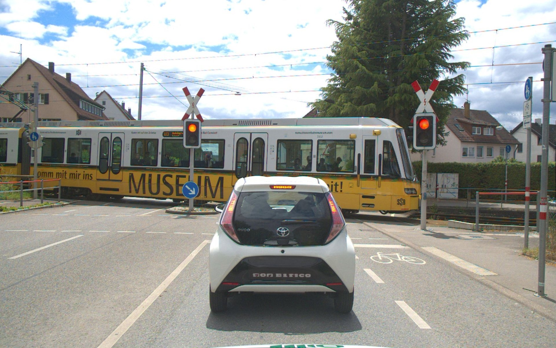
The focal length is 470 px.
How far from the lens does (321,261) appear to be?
4.96 m

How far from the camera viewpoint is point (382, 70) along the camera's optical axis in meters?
27.0

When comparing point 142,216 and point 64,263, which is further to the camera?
point 142,216

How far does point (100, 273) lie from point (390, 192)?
40.2 feet

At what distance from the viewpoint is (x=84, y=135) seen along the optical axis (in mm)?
22465

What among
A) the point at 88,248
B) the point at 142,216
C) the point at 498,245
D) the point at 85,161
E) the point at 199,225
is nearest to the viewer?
the point at 88,248

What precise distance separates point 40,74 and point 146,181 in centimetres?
3967

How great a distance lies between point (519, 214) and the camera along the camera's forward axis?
21845mm

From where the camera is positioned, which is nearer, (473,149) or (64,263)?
(64,263)

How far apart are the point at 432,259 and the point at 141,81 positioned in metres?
35.6

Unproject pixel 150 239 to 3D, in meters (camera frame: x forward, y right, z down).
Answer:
(10.48, -2.96, 1.47)

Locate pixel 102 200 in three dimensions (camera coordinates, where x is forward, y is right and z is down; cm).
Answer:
(2331, -896, 140)

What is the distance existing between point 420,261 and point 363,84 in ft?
59.4

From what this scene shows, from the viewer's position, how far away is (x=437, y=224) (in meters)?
16.5

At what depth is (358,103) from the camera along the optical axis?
84.8 feet

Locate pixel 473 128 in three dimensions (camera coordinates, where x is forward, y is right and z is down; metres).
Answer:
(59.47, 24.23, -5.21)

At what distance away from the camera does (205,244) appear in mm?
10039

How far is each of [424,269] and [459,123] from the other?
57257mm

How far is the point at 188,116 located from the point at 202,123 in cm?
58

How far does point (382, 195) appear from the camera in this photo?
17155 millimetres

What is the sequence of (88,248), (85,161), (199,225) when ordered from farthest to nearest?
(85,161) > (199,225) > (88,248)

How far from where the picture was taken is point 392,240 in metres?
11.4
